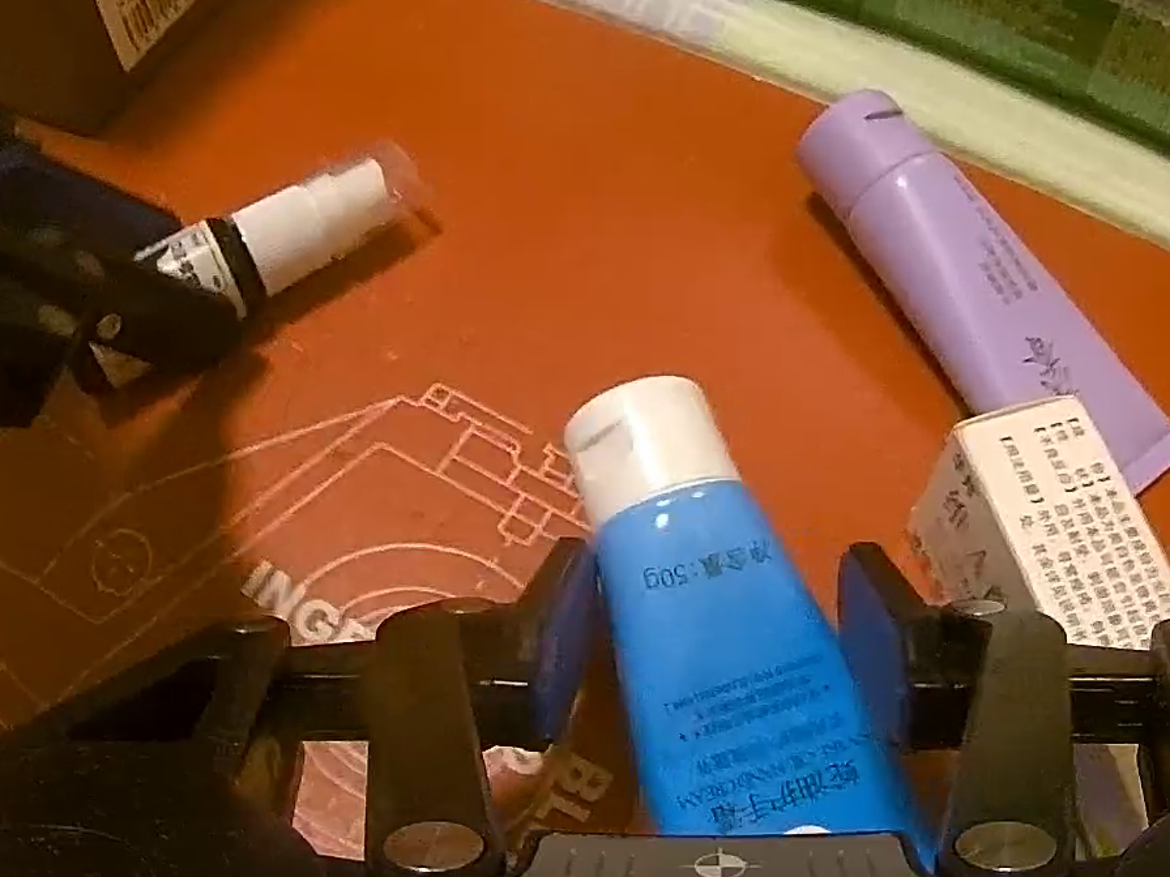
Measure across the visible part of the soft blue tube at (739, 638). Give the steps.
Actual span ≈ 2.9 cm
Opposite edges: (623, 692), (817, 603)
Span in pixels = √((817 - 623)² + (692 - 603)²) = 213 px
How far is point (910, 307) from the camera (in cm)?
21.3
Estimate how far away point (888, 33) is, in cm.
28.2
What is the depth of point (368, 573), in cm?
17.4
